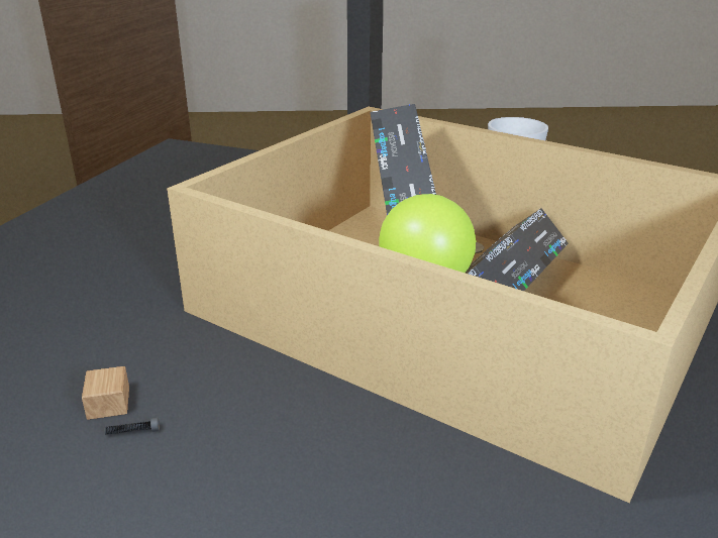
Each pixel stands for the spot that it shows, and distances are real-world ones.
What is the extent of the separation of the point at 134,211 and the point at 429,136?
359 mm

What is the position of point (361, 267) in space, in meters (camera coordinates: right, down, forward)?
(0.001, -0.001, 0.487)

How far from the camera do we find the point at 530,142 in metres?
0.687

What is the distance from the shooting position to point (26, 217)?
2.660ft

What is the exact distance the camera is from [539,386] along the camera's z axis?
1.441 ft

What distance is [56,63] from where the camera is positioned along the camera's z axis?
94.50 inches

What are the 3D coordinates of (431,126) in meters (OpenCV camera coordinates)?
(0.078, -0.153, 0.744)

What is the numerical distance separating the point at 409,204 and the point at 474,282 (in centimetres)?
9.1

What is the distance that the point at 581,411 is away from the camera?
16.88 inches

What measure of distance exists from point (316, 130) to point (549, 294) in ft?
0.935

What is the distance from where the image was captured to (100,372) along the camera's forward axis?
0.516 m

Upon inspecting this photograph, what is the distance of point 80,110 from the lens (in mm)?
2526

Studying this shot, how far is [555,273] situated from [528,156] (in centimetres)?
11.9

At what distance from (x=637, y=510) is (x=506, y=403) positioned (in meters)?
0.102

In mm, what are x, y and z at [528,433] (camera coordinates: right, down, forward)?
(113, 110, 460)

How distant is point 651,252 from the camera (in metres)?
0.661

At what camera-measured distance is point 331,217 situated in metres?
0.774

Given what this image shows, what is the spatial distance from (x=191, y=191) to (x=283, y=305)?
12.2 cm
